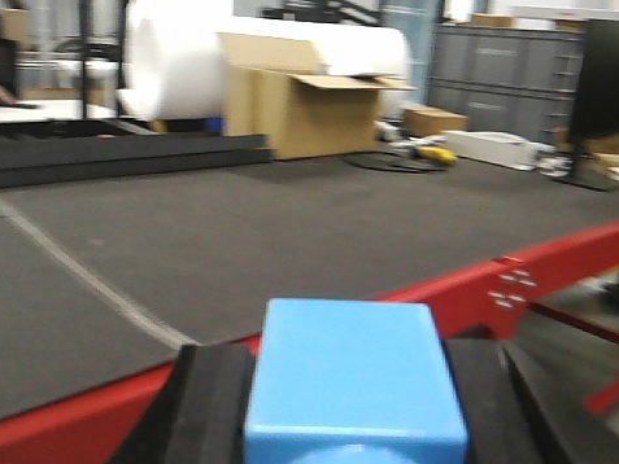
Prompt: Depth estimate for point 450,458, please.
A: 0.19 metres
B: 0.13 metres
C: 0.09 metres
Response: C

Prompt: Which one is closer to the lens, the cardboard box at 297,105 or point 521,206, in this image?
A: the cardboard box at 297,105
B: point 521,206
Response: B

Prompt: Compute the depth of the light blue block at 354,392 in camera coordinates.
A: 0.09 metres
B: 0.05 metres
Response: A

